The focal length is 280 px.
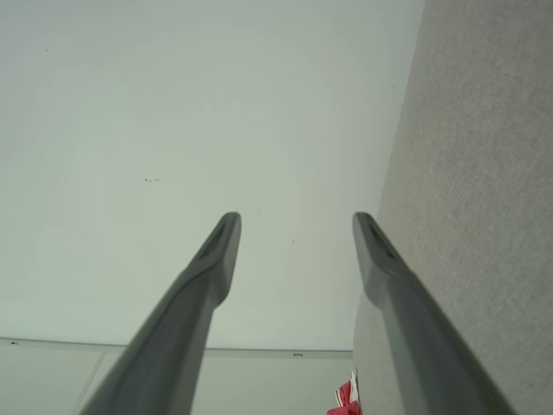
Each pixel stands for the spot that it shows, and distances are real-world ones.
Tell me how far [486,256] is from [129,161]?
712 mm

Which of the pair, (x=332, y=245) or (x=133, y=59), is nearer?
(x=133, y=59)

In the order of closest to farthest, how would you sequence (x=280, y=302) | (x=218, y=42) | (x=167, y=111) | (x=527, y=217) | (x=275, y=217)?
(x=527, y=217), (x=218, y=42), (x=167, y=111), (x=275, y=217), (x=280, y=302)

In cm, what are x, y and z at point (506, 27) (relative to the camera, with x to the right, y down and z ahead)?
(14.6, -11.4, 16.3)

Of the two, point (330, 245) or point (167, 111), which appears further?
point (330, 245)

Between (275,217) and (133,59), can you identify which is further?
(275,217)

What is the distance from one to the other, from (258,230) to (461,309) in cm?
59.5

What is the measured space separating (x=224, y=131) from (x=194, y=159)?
0.11m

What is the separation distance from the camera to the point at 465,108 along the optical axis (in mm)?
207

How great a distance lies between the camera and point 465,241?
0.21 m

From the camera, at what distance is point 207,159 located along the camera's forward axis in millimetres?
660

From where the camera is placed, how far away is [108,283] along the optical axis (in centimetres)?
95.9

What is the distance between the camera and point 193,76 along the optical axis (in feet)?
1.82

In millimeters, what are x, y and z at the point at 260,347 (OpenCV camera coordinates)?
(-65, 568, 1148)

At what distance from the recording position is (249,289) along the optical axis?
0.93 m

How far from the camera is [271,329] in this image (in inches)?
41.85

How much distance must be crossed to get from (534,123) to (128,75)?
2.106ft

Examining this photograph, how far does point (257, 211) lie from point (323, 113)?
299 millimetres

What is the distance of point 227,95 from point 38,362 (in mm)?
1224

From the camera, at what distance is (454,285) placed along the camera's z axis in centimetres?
22.2

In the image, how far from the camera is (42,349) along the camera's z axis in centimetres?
110.3

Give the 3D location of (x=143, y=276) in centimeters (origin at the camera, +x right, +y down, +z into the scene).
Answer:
(-42.8, 22.0, 92.6)

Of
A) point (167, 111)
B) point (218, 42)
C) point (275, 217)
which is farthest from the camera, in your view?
point (275, 217)
